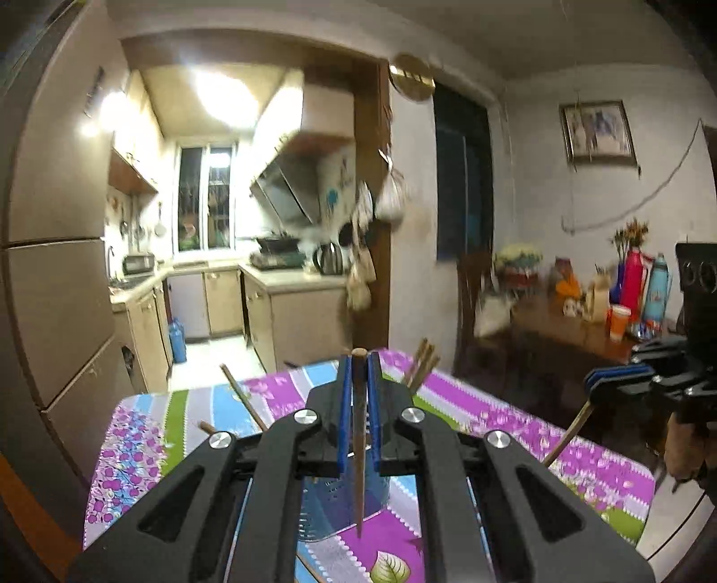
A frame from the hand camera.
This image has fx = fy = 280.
Give the depth of the spot at pixel column 503, row 258 relative to the camera. In m, please. A rough figure will do.

1.8 m

the spot at pixel column 194, row 154 or the spot at pixel column 141, row 358 nearer to camera

the spot at pixel column 141, row 358

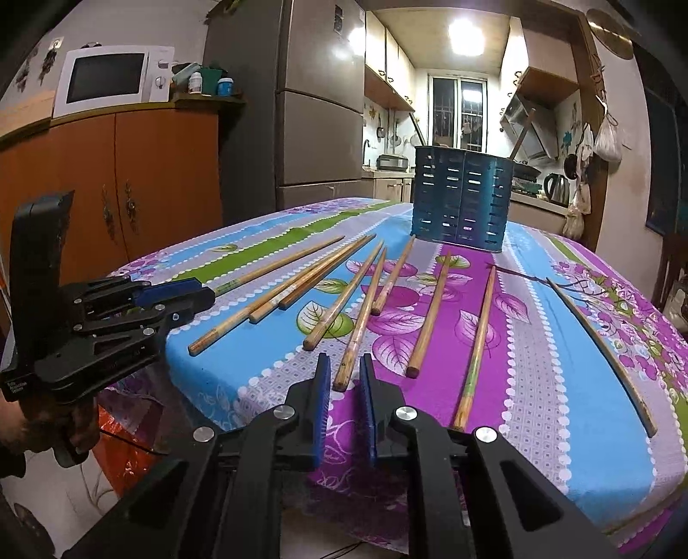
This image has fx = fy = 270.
Give the depth of the spot at pixel column 554, row 397 relative to the camera. In m, please. A rough figure will do.

0.1 m

the spot at pixel column 323, row 178 or the spot at pixel column 195, row 111 nearer to camera

the spot at pixel column 195, row 111

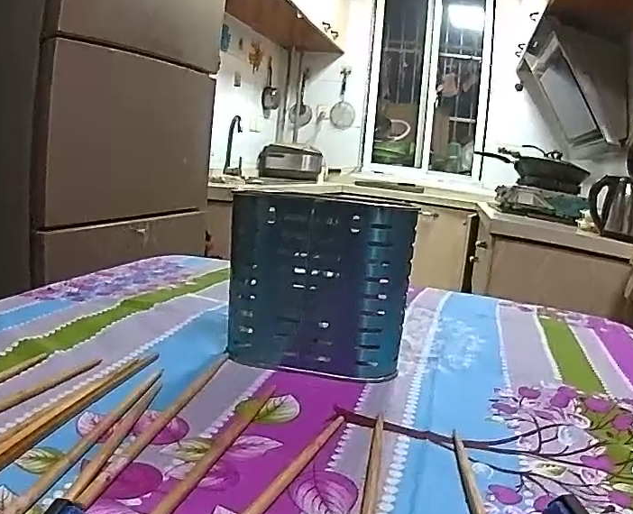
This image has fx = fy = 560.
Give the depth of the spot at pixel column 233, row 151 relative to the camera. In m, please. A rough figure will do.

2.9 m

the spot at pixel column 573, row 251 or the spot at pixel column 104, row 128 nearer to camera

the spot at pixel column 104, row 128

